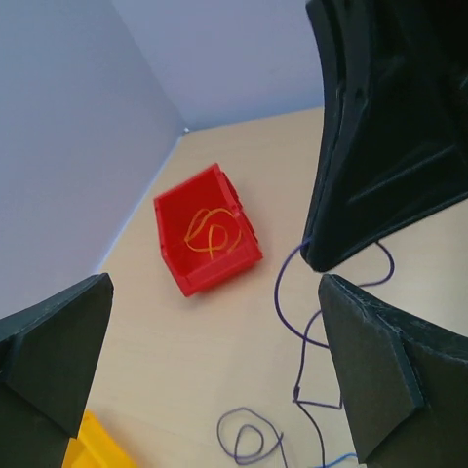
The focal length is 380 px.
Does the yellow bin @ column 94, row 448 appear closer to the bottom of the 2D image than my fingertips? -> yes
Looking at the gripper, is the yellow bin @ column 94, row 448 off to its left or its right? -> left
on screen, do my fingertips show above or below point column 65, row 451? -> above
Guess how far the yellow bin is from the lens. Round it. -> approximately 16 inches
